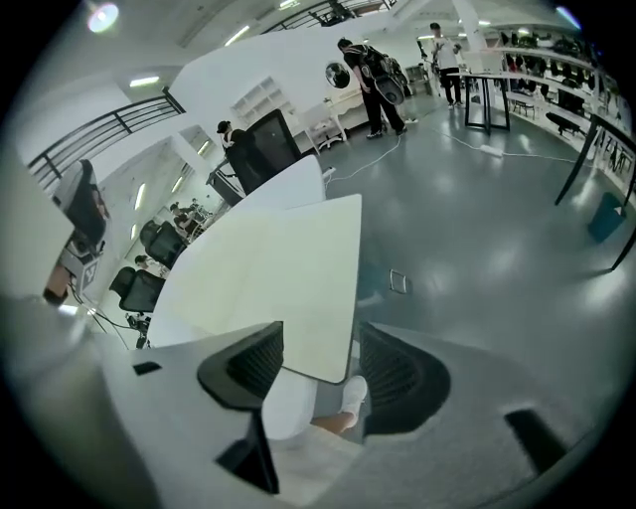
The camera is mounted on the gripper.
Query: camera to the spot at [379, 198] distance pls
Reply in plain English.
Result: In camera coordinates, the spot at [379, 198] has a depth of 1.28 m.
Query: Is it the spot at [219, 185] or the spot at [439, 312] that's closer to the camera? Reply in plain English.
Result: Looking at the spot at [219, 185] and the spot at [439, 312], what sits nearer the lens is the spot at [439, 312].
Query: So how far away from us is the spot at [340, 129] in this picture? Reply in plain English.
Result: From the viewpoint of this photo, the spot at [340, 129] is 2.56 m away.
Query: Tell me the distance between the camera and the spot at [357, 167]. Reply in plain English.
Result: From the viewpoint of this photo, the spot at [357, 167] is 1.78 m away.
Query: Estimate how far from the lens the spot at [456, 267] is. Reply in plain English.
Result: Seen from the camera, the spot at [456, 267] lies at a depth of 0.67 m.
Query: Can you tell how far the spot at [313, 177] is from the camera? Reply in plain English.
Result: The spot at [313, 177] appears at a camera distance of 0.33 m.
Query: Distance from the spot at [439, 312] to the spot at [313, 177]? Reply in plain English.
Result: Between the spot at [313, 177] and the spot at [439, 312], the distance is 0.85 m.
